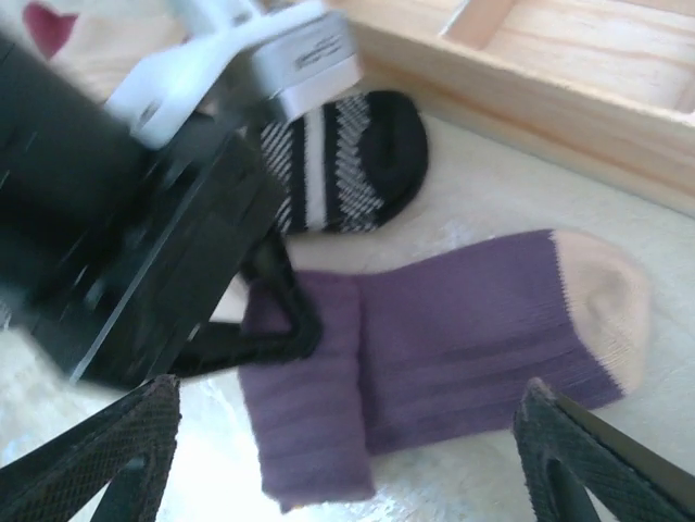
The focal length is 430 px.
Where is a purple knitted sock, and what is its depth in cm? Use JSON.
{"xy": [430, 350], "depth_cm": 18.9}
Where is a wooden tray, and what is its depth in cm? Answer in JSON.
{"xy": [474, 62], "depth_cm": 19.4}
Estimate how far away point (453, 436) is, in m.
0.178
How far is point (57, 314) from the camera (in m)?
0.096
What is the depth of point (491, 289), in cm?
19.2
